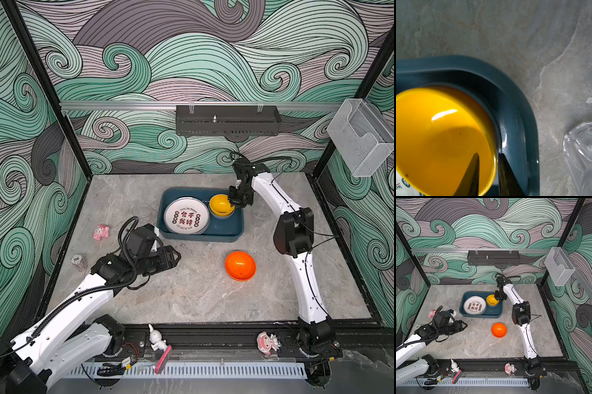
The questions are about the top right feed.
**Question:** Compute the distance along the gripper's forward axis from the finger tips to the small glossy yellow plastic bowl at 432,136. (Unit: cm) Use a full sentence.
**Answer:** For the fingertips to be even with the small glossy yellow plastic bowl at 432,136, the arm must advance 4.0 cm.

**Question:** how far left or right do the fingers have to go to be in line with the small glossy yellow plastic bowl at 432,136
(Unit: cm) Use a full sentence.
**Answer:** The sideways correction needed to align the end effector with the small glossy yellow plastic bowl at 432,136 is 6.8 cm to the left.

